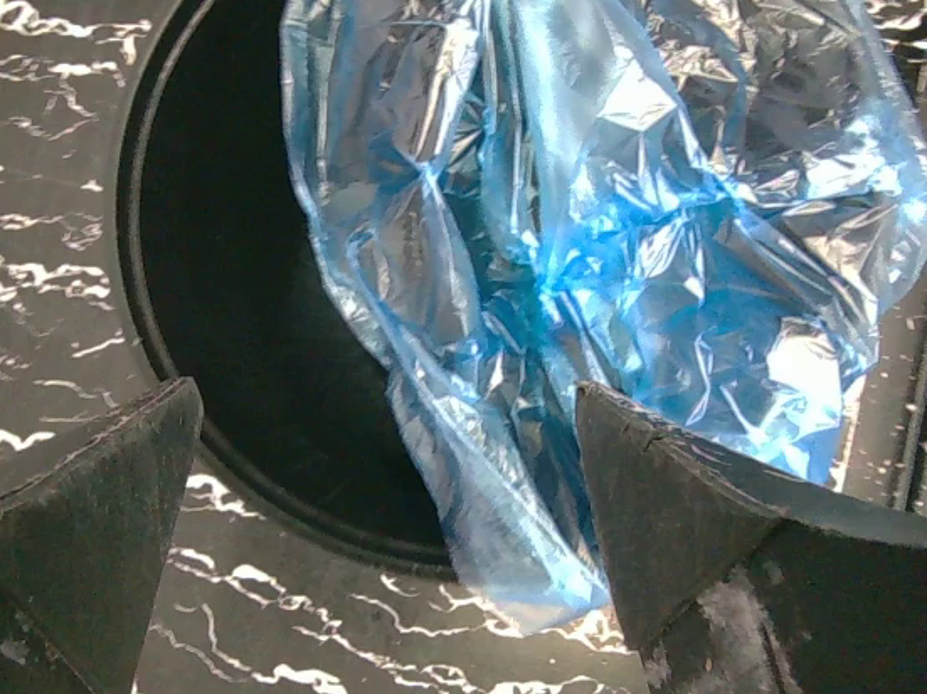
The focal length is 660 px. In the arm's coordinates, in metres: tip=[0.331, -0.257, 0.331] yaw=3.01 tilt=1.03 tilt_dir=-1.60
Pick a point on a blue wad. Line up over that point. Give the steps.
Blue wad: pixel (608, 143)
Spot straight below the gripper: (412, 403)
Gap right in the picture ≈ 0.058 m
Gap up in the picture ≈ 0.073 m
Picture right, in the arm's axes = (cos(yaw), sin(yaw)) = (cos(3.01), sin(3.01)) = (-0.991, 0.131)
Picture up, in the arm's axes = (-sin(yaw), cos(yaw)) = (-0.131, -0.991)
Move = gap right × picture right + gap up × picture up = 0.058 × (-0.991, 0.131) + 0.073 × (-0.131, -0.991) = (-0.067, -0.065) m
Goal = tip + move = (0.331, -0.257) + (-0.067, -0.065) = (0.264, -0.322) m
Length of the move = √((-0.067)² + (-0.065)²) = 0.093 m
Lined up already (within 0.02 m)? 0.093 ≥ 0.02, so no
